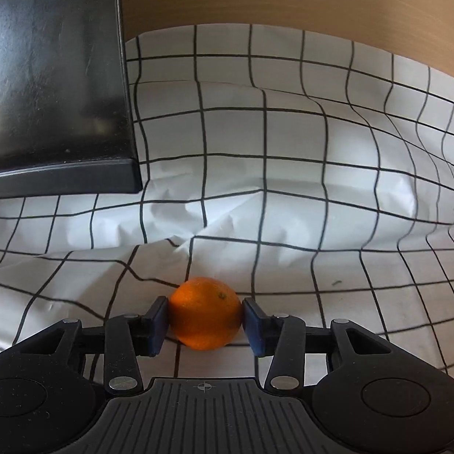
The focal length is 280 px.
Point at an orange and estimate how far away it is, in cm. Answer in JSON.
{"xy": [205, 310], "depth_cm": 12.5}
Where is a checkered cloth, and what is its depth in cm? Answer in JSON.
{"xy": [317, 173], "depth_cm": 19.3}
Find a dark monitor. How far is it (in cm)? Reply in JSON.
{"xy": [20, 100], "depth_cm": 9.8}
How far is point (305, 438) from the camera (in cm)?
4.1
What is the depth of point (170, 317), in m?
0.131
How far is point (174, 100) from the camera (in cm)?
18.4
